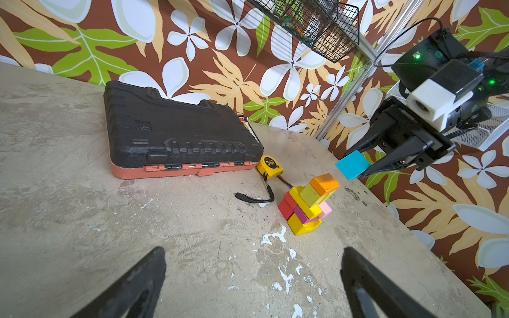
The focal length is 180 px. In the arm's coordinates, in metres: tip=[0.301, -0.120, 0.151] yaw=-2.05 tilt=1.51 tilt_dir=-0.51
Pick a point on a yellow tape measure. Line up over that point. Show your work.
Yellow tape measure: pixel (269, 165)
Spot straight below the gripper: below the picture
Offset right in the picture ≈ 0.095 m
Offset up in the picture ≈ 0.293 m
Picture right, in the arm's axes = (cos(yaw), sin(yaw)) = (cos(-2.05), sin(-2.05)) = (-0.461, -0.887)
Picture up, in the arm's axes = (-sin(yaw), cos(yaw)) = (0.887, -0.461)
Move = offset right · picture right + offset up · picture up = 0.095 · (-0.461, -0.887) + 0.293 · (0.887, -0.461) = (0.216, -0.219) m
New position = tip + move = (0.301, -0.120) + (0.216, -0.219) = (0.517, -0.339) m
Length of the move = √(0.216² + (-0.219)²) = 0.308 m
Lined up before the move (within 0.02 m)? 0.308 ≥ 0.02, so no
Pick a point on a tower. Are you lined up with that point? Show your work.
Tower: pixel (308, 206)
Spot straight below the gripper: below the picture
Offset right in the picture ≈ 0.145 m
Offset up in the picture ≈ 0.168 m
Picture right, in the arm's axes = (cos(yaw), sin(yaw)) = (cos(-2.05), sin(-2.05)) = (-0.461, -0.887)
Picture up, in the arm's axes = (-sin(yaw), cos(yaw)) = (0.887, -0.461)
Move = offset right · picture right + offset up · picture up = 0.145 · (-0.461, -0.887) + 0.168 · (0.887, -0.461) = (0.082, -0.206) m
New position = tip + move = (0.301, -0.120) + (0.082, -0.206) = (0.383, -0.326) m
Length of the move = √(0.082² + (-0.206)²) = 0.222 m
Lined up (within 0.02 m)? 0.222 ≥ 0.02, so no
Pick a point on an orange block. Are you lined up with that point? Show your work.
Orange block: pixel (325, 183)
Spot straight below the gripper: below the picture
Offset right in the picture ≈ 0.151 m
Offset up in the picture ≈ 0.179 m
Picture right, in the arm's axes = (cos(yaw), sin(yaw)) = (cos(-2.05), sin(-2.05)) = (-0.461, -0.887)
Picture up, in the arm's axes = (-sin(yaw), cos(yaw)) = (0.887, -0.461)
Move = offset right · picture right + offset up · picture up = 0.151 · (-0.461, -0.887) + 0.179 · (0.887, -0.461) = (0.089, -0.216) m
New position = tip + move = (0.301, -0.120) + (0.089, -0.216) = (0.390, -0.336) m
Length of the move = √(0.089² + (-0.216)²) = 0.234 m
Lined up (within 0.02 m)? 0.234 ≥ 0.02, so no
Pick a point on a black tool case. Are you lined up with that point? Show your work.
Black tool case: pixel (179, 134)
Spot straight below the gripper: below the picture
Offset right in the picture ≈ -0.095 m
Offset up in the picture ≈ 0.210 m
Picture right, in the arm's axes = (cos(yaw), sin(yaw)) = (cos(-2.05), sin(-2.05)) = (-0.461, -0.887)
Picture up, in the arm's axes = (-sin(yaw), cos(yaw)) = (0.887, -0.461)
Move = offset right · picture right + offset up · picture up = -0.095 · (-0.461, -0.887) + 0.210 · (0.887, -0.461) = (0.230, -0.013) m
New position = tip + move = (0.301, -0.120) + (0.230, -0.013) = (0.531, -0.133) m
Length of the move = √(0.230² + (-0.013)²) = 0.230 m
Lined up (within 0.02 m)? 0.230 ≥ 0.02, so no
